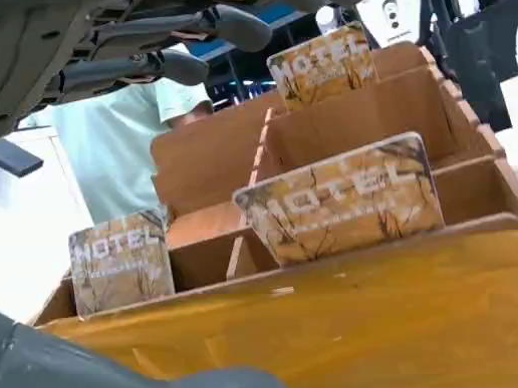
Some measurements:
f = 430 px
How long is the card at pixel (354, 202) from one end to the other? [inches]
2.1
depth of the card at pixel (354, 202)
[inches]
5.0
